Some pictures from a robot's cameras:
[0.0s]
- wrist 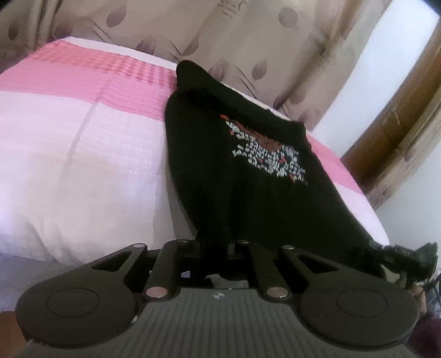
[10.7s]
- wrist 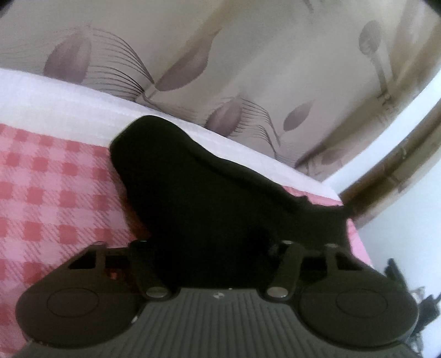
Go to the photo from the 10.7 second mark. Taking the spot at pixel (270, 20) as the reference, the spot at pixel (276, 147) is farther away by 252 millimeters.
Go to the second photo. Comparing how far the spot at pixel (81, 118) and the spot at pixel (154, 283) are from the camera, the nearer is the spot at pixel (154, 283).
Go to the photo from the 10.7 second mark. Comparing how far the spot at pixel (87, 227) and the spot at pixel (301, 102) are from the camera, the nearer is the spot at pixel (87, 227).
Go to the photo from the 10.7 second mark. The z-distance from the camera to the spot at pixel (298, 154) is 474 millimeters.
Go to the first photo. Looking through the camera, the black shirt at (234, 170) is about 287 millimeters away.
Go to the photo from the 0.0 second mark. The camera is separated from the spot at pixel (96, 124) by 217 millimeters.
